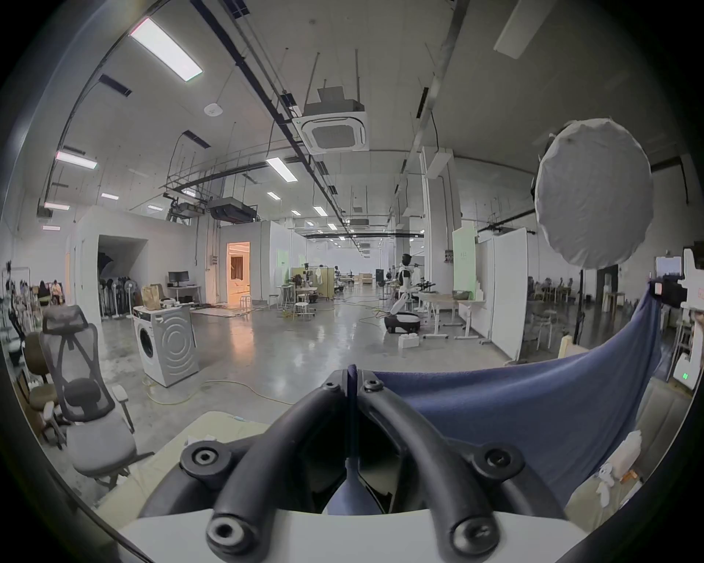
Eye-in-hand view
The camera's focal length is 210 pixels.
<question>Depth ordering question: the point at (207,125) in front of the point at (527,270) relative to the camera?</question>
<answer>No.</answer>
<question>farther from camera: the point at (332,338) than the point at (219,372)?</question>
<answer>Yes.</answer>
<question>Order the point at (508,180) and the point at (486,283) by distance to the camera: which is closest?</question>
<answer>The point at (486,283).</answer>
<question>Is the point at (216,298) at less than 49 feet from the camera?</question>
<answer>Yes.</answer>
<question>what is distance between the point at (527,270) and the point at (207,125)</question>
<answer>It comes to 24.6 feet.</answer>
